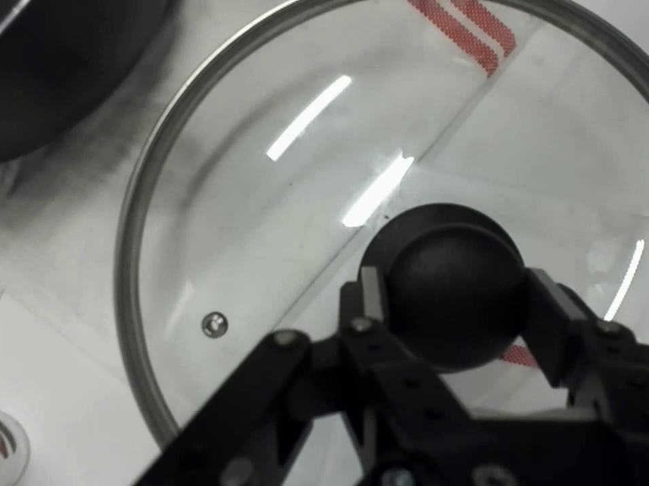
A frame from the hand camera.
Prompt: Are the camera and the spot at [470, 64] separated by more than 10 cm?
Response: yes

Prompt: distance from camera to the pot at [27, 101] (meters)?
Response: 0.192 m

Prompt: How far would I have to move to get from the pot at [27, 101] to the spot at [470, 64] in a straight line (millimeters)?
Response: 206 mm

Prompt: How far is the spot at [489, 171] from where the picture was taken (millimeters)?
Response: 266 mm

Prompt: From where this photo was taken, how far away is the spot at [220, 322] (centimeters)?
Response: 26.9 cm

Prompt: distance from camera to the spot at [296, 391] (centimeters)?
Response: 11.3 cm

